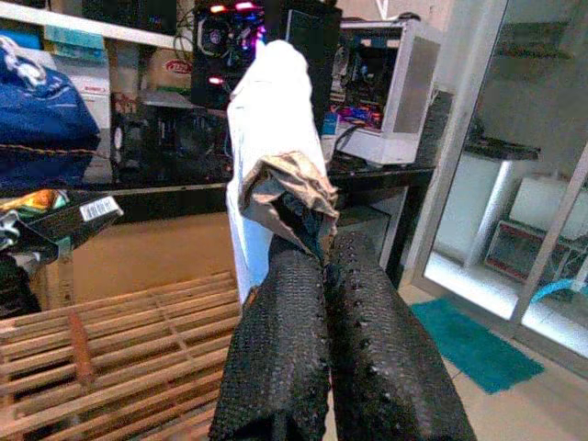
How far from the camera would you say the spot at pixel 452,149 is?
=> Maybe 149.2 centimeters.
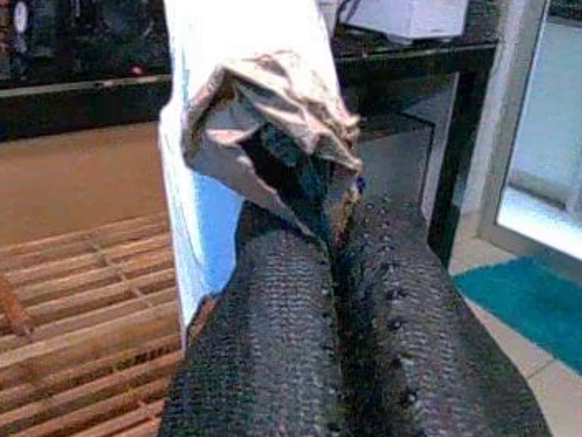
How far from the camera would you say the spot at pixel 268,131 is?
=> Maybe 8.4 centimeters.
